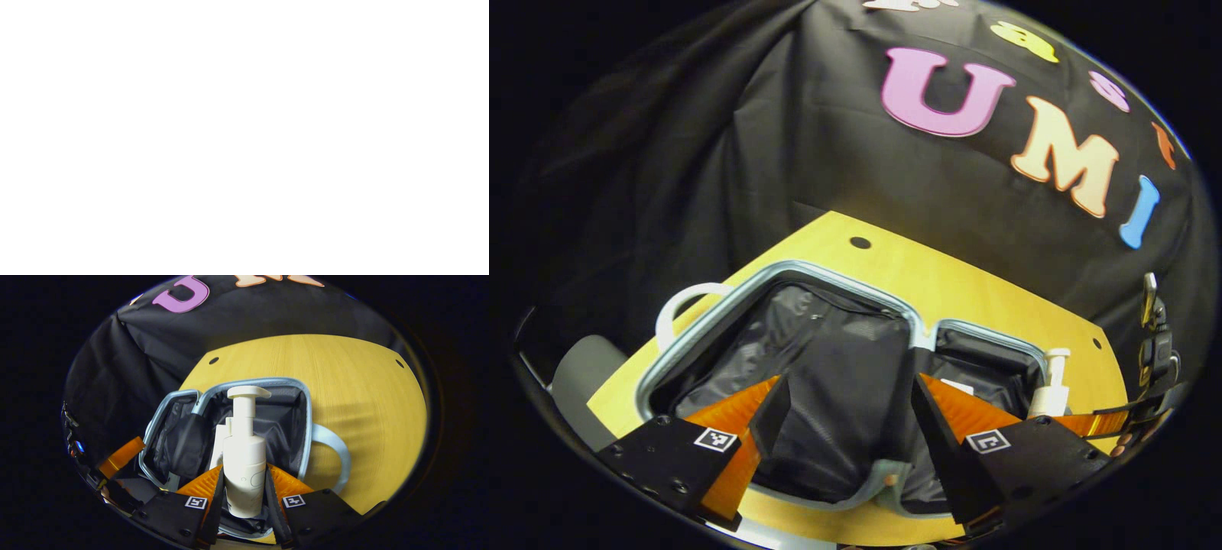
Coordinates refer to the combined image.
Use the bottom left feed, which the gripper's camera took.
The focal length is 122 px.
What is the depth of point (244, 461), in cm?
10.4
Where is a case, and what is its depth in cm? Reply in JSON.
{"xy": [305, 404], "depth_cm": 16.3}
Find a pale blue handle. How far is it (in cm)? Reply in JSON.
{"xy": [336, 447], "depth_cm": 17.0}
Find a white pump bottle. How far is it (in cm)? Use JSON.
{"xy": [244, 458], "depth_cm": 10.5}
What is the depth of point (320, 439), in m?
0.190
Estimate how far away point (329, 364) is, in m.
0.258
